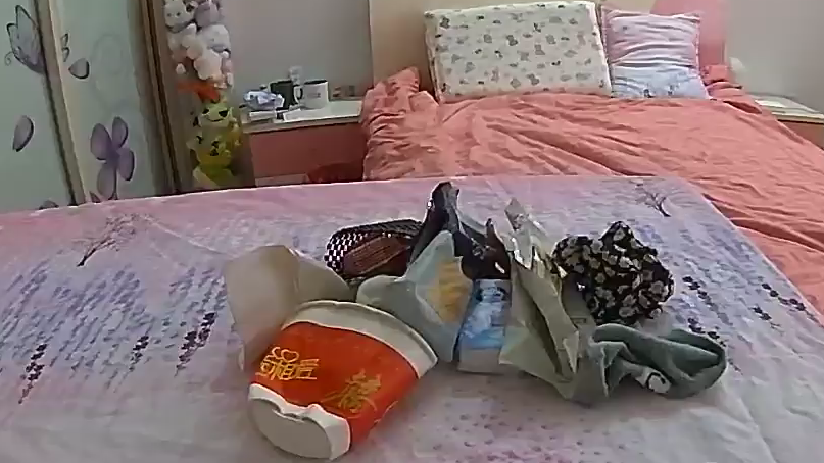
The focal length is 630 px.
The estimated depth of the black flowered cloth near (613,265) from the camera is 16 inches.
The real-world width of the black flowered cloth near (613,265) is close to 2 inches.
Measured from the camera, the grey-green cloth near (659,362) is 14 inches away.
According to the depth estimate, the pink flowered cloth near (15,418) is 14 inches from the camera.
